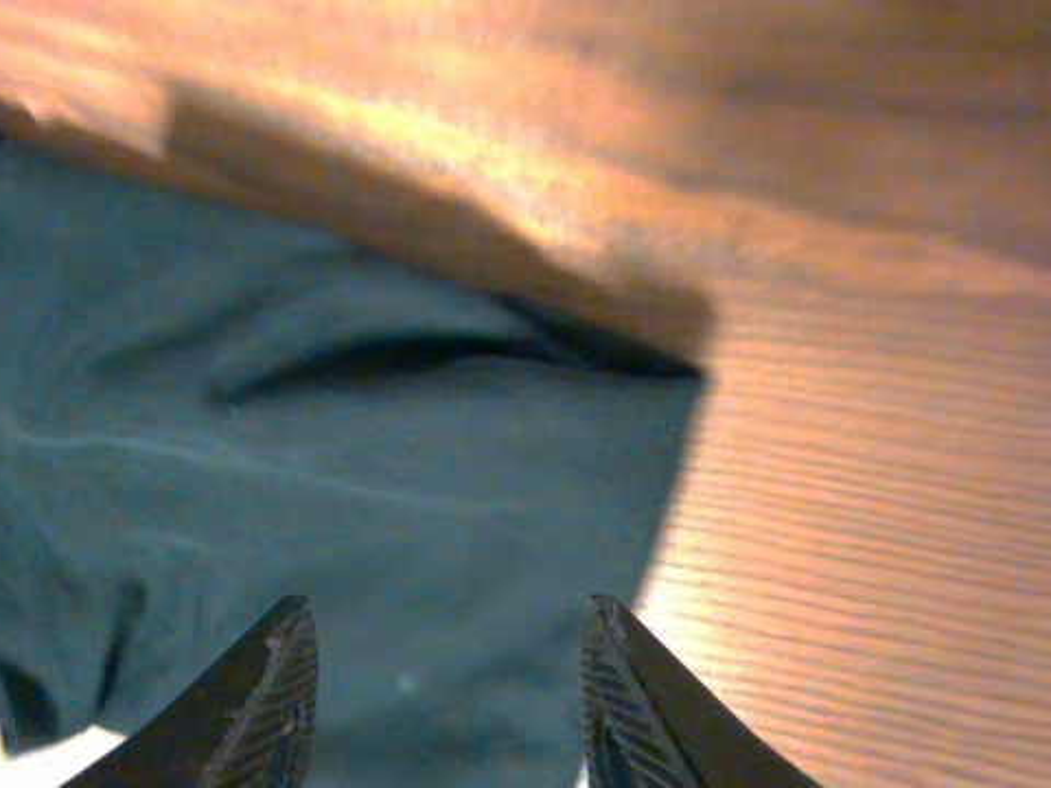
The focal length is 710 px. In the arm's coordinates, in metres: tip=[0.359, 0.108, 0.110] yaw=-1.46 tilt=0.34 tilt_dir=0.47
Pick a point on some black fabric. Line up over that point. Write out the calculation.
Black fabric: at (233, 419)
Going straight down, the gripper lands at: (499, 462)
Error right in the image ≈ -0.084 m
Error up in the image ≈ 0.010 m
Image right, in the arm's axes = (cos(yaw), sin(yaw)) = (cos(-1.46), sin(-1.46)) = (0.111, -0.994)
Image up, in the arm's axes = (-sin(yaw), cos(yaw)) = (0.994, 0.111)
Move = error right * image right + error up * image up = -0.084 * (0.111, -0.994) + 0.010 * (0.994, 0.111) = (0.001, 0.085) m
New position = tip + move = (0.359, 0.108) + (0.001, 0.085) = (0.360, 0.193) m
Length of the move = sqrt(0.001^2 + 0.085^2) = 0.085 m
Already lined up (within 0.02 m)? 0.085 >= 0.02, so no
